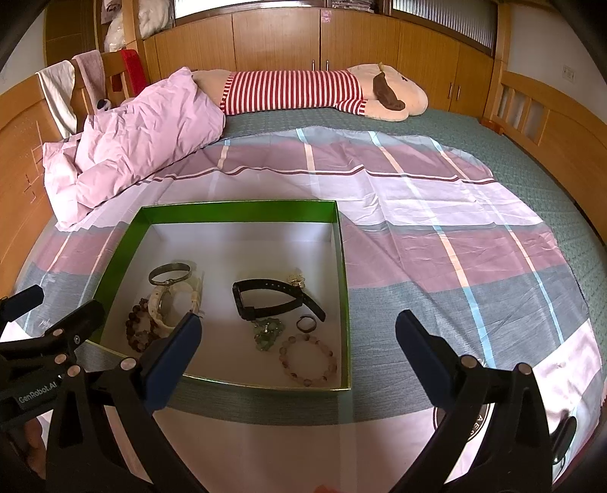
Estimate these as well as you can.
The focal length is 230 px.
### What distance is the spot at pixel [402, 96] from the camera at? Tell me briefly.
The distance between the lens and the spot at pixel [402, 96] is 681 millimetres.

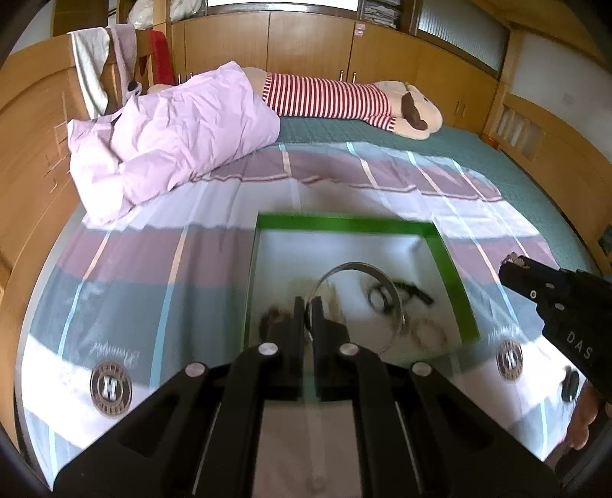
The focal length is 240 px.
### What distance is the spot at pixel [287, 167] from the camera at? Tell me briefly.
The distance between the lens and the spot at pixel [287, 167] is 545 millimetres.

